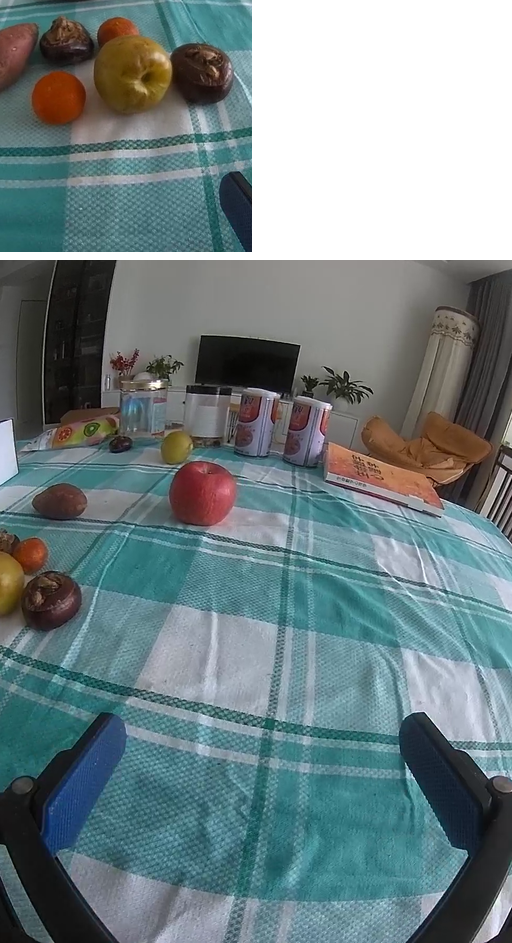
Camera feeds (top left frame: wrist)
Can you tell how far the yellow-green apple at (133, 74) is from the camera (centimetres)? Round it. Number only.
15

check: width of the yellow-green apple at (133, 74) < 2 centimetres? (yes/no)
no

